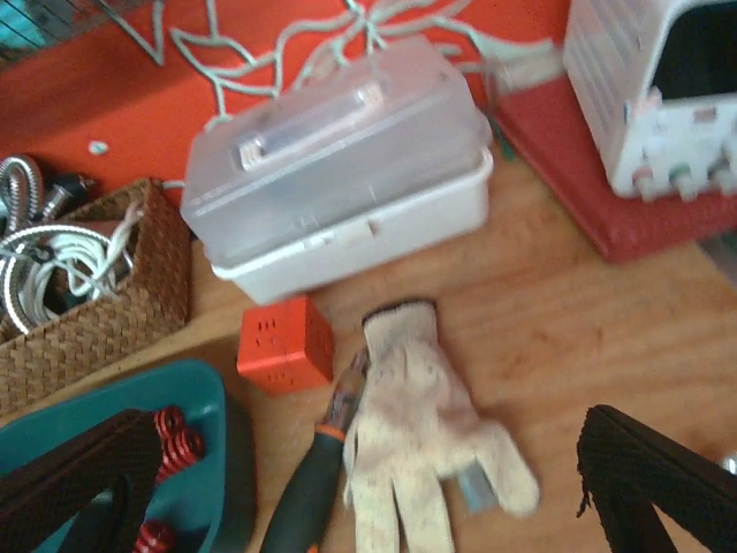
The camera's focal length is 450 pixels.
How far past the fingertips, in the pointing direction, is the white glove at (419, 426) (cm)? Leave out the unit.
15.3
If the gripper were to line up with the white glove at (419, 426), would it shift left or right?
right
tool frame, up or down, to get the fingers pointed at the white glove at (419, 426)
down
